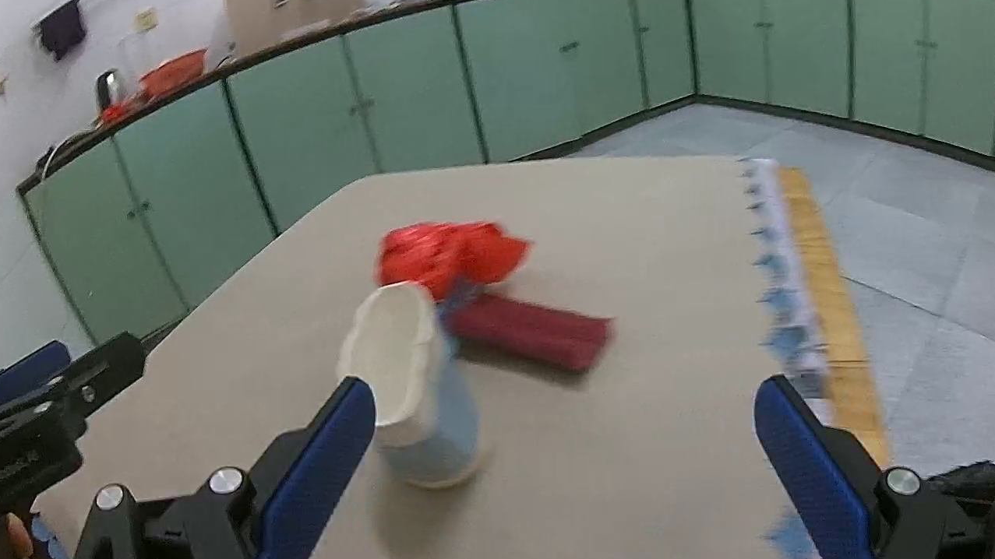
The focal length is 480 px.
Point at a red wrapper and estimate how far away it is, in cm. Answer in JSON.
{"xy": [447, 252], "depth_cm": 25.9}
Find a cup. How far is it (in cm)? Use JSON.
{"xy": [416, 381], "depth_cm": 15.9}
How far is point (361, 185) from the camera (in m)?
0.593
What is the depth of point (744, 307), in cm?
26.7
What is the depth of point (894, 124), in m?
1.681
